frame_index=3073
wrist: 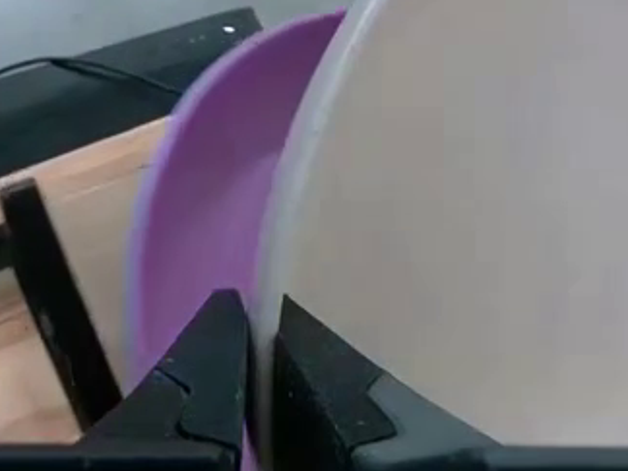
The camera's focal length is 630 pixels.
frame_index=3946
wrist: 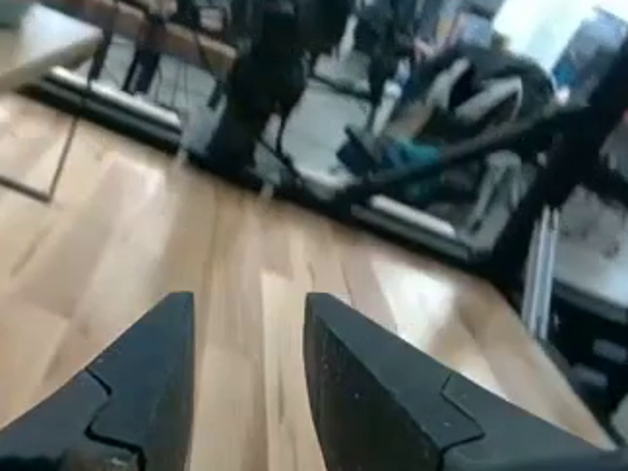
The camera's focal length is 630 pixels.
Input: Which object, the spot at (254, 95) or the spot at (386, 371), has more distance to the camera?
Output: The spot at (254, 95).
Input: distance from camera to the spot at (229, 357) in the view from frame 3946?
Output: 42.1 cm.
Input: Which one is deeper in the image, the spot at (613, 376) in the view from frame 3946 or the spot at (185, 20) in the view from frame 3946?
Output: The spot at (185, 20) in the view from frame 3946.
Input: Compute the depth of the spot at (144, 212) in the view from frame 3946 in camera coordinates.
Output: 55.8 cm.
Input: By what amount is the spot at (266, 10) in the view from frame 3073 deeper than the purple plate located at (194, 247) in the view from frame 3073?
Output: 124.3 cm.
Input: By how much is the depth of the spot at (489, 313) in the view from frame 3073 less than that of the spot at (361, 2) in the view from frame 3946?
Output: 41.5 cm.
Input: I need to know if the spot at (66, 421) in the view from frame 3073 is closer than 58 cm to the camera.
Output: Yes.
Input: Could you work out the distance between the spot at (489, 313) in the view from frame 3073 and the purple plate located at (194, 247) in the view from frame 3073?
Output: 8.4 cm.
